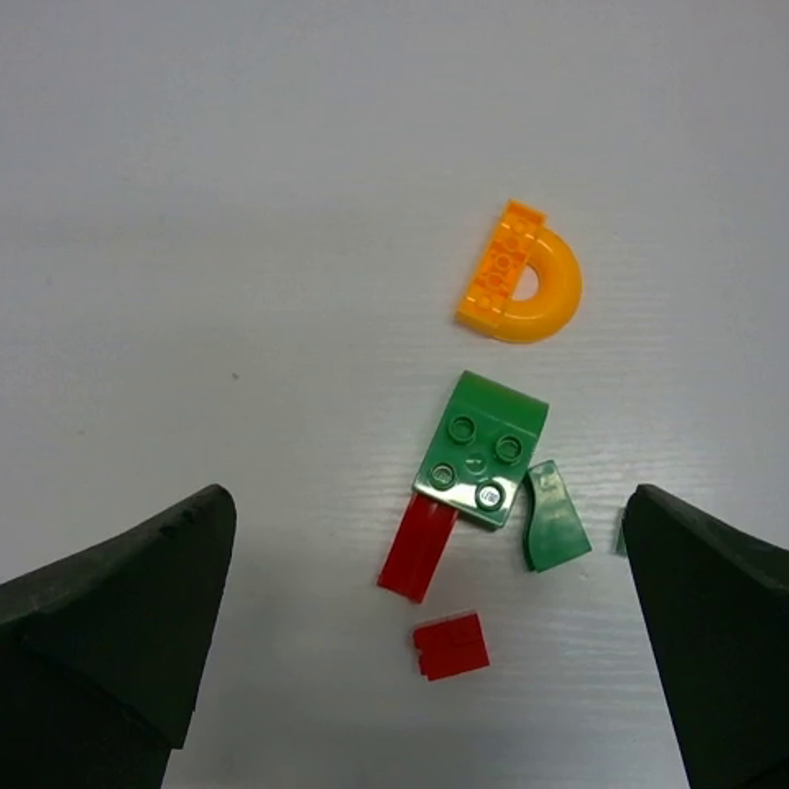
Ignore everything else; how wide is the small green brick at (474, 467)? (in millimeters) 30 mm
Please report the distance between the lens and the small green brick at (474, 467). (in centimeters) 19.9 cm
